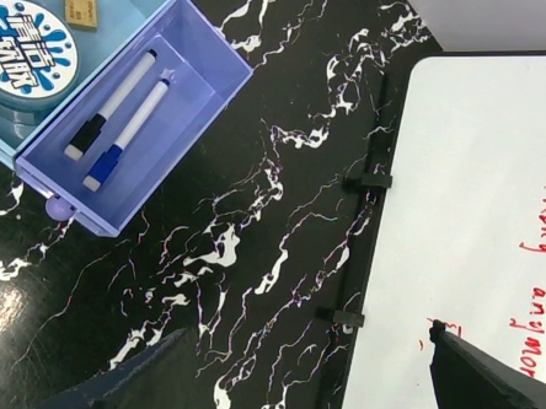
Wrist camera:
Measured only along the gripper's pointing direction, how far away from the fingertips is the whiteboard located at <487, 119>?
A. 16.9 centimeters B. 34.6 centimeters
B. 34.6 centimeters
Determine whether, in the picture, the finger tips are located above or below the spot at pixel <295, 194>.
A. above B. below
B. below
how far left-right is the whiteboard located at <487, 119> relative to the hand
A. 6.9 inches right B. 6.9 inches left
A. 6.9 inches right
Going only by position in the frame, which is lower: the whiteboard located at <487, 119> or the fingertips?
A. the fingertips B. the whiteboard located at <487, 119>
A. the fingertips
